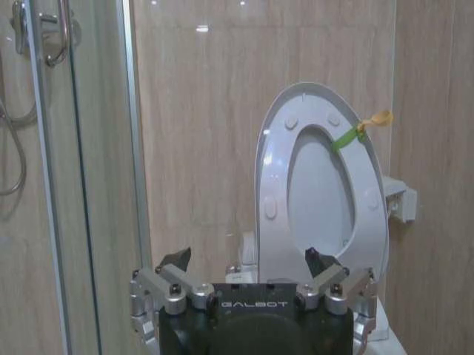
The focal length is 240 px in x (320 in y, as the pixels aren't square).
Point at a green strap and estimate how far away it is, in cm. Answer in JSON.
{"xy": [349, 136], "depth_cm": 71.4}
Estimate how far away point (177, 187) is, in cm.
99.8
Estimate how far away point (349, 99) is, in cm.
102.6
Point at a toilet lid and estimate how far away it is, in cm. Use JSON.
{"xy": [320, 199], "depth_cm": 74.7}
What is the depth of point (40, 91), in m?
0.57
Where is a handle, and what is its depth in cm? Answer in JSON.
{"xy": [53, 59], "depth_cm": 82.6}
